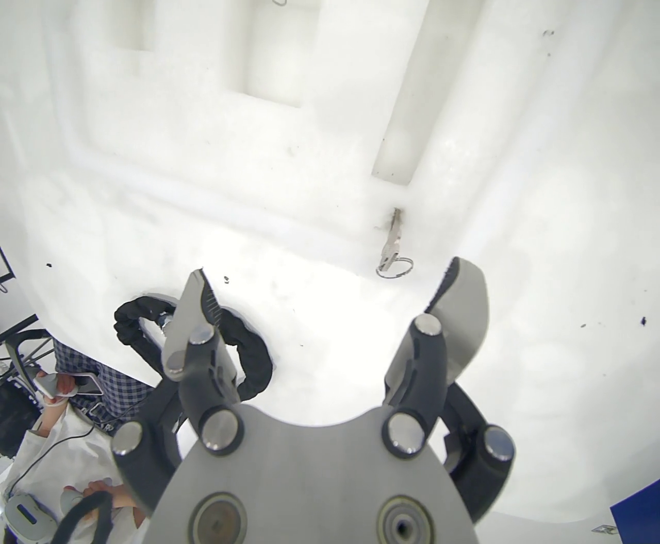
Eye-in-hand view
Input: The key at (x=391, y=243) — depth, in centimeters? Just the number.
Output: 14.0
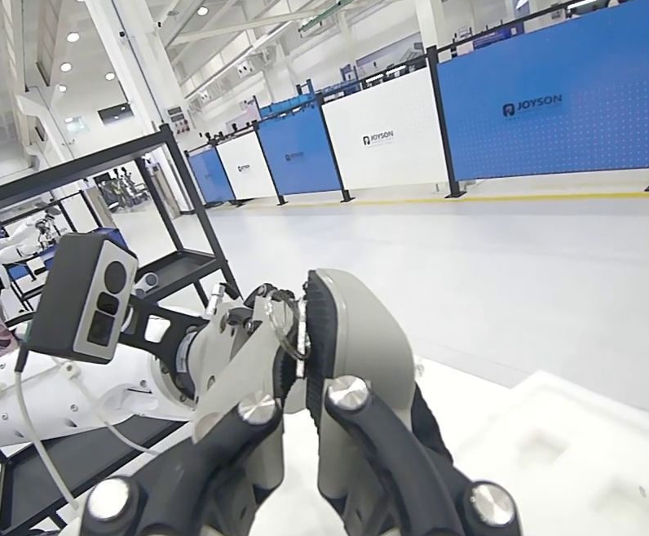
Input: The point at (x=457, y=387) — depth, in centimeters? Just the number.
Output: 55.0
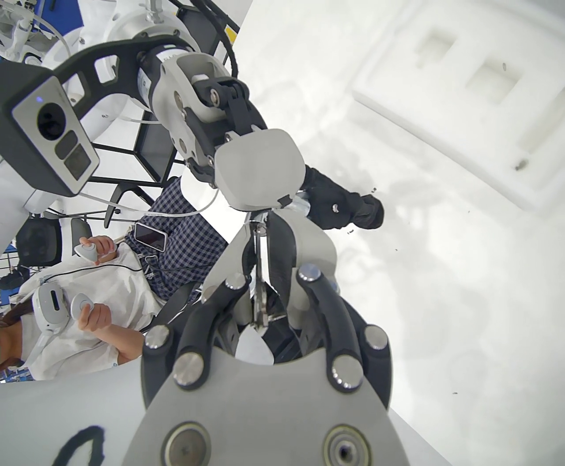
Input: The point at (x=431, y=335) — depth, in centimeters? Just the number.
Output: 32.0
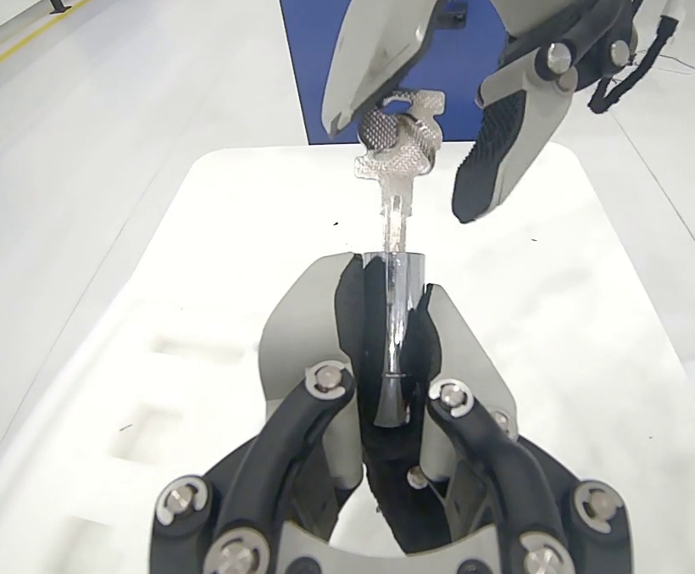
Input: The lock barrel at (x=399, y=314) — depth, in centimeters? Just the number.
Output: 11.2
